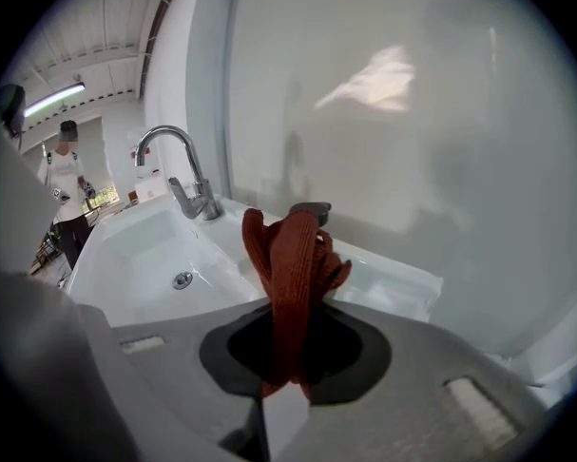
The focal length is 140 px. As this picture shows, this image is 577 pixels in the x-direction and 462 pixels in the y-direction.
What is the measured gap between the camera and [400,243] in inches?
11.33

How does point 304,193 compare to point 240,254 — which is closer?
point 240,254

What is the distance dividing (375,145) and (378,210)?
0.144 metres

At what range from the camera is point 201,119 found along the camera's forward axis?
45.1 cm

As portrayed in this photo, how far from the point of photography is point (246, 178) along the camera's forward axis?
0.555 m

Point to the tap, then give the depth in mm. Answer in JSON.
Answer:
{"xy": [208, 202], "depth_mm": 362}

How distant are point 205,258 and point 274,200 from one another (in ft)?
0.965

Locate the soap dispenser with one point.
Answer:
(313, 207)

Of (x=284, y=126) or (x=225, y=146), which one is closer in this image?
(x=284, y=126)

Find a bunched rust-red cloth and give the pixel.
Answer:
(292, 259)

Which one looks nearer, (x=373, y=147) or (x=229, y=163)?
(x=373, y=147)

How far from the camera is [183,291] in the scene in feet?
1.124

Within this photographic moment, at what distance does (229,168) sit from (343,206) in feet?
1.770

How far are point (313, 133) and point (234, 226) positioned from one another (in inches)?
12.13

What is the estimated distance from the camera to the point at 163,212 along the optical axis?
1.627 ft

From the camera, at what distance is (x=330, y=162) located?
32.2 centimetres

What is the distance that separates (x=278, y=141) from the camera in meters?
0.389

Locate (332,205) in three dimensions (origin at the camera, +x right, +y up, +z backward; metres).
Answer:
(0.117, 0.068, -0.370)

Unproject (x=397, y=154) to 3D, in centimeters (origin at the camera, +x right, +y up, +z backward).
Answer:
(21.7, 15.2, -22.1)

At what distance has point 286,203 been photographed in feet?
1.554
